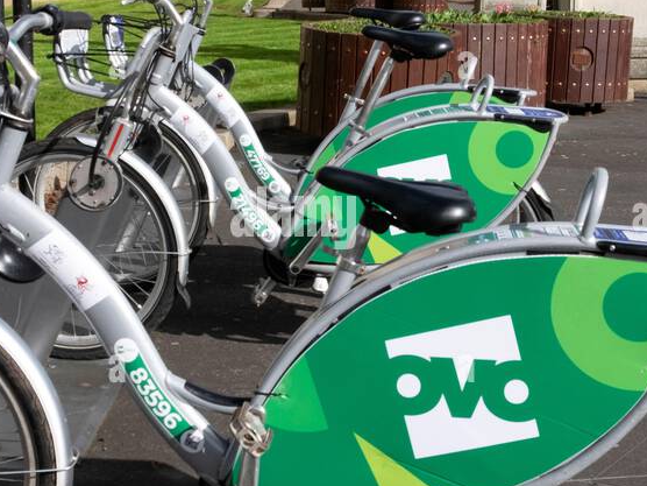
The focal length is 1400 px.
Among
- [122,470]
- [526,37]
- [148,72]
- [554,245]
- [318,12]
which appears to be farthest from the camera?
[318,12]

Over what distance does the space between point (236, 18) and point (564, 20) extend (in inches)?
635

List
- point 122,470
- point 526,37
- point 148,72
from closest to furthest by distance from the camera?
1. point 122,470
2. point 148,72
3. point 526,37

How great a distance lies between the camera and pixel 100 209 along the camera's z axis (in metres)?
5.06

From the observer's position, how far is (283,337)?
6.03 meters

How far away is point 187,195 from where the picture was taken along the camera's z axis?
6131mm

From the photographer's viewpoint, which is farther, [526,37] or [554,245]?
[526,37]

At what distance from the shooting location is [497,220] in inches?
221

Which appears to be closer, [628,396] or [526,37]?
[628,396]

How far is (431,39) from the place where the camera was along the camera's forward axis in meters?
5.67

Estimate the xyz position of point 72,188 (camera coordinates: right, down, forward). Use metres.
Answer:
(-0.92, -0.20, 5.08)

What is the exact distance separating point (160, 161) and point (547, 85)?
7.53 m

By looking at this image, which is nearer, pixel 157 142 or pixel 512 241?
pixel 512 241

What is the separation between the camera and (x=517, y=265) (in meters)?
3.09

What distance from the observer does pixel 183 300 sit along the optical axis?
5.84 meters

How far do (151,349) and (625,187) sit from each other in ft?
21.3

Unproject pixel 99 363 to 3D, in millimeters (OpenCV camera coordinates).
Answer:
(-909, 486, 5637)

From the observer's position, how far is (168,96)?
18.6 feet

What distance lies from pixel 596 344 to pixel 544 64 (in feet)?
30.3

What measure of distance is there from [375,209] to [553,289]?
1.49 feet

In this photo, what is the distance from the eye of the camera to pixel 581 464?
3150 mm

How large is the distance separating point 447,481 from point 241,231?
2929mm

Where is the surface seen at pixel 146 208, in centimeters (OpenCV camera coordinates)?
(-68, -13, 538)
